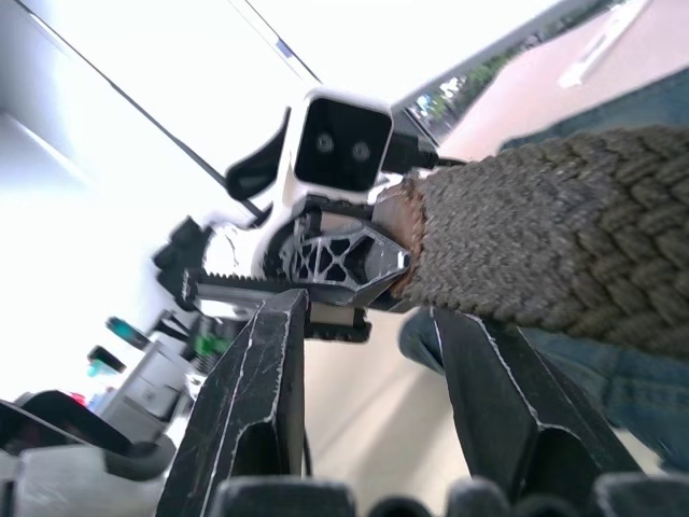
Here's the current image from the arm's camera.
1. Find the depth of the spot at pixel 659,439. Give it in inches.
Approximately 7.9 inches.
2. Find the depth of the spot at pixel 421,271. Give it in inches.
Approximately 3.5 inches.
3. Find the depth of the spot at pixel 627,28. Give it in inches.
Approximately 20.0 inches.
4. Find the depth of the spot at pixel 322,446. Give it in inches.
Approximately 15.3 inches.
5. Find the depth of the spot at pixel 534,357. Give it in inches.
Approximately 2.6 inches.
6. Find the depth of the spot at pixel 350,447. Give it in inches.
Approximately 14.2 inches.
